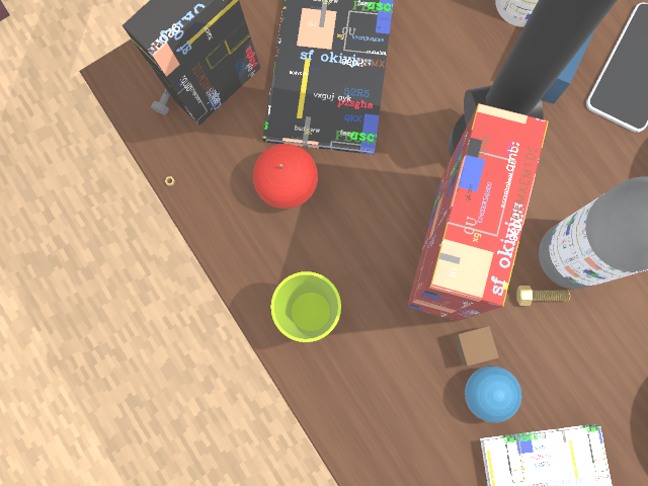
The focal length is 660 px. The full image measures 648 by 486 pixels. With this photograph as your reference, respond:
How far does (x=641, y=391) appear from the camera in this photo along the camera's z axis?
2.304ft

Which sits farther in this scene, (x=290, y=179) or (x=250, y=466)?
(x=250, y=466)

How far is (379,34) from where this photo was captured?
2.518 ft

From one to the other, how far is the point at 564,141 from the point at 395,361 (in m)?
0.32

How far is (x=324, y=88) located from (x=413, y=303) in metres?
0.27

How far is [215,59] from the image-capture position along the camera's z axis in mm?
682

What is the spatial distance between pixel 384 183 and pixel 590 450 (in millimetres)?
353

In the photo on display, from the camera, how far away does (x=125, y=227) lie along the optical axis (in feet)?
5.17

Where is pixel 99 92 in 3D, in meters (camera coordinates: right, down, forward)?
(-0.266, -0.178, 0.785)

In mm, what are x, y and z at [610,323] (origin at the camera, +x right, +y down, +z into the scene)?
(309, 87, 715)

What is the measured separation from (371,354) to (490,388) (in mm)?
133

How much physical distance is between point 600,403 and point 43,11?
159.5 cm

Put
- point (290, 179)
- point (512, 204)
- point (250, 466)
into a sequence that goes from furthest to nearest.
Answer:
point (250, 466) > point (290, 179) > point (512, 204)

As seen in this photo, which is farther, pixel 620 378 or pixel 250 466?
pixel 250 466

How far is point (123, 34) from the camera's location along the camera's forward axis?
1.66 meters

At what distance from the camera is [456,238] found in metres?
0.51

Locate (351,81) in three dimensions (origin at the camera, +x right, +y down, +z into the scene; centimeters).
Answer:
(3.2, -18.5, 75.9)

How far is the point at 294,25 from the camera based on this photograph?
774 millimetres

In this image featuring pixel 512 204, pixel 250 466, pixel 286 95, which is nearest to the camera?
pixel 512 204

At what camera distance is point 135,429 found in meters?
1.50

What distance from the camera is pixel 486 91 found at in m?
0.63

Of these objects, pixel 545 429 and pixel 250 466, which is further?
pixel 250 466

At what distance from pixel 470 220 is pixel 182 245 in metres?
1.14
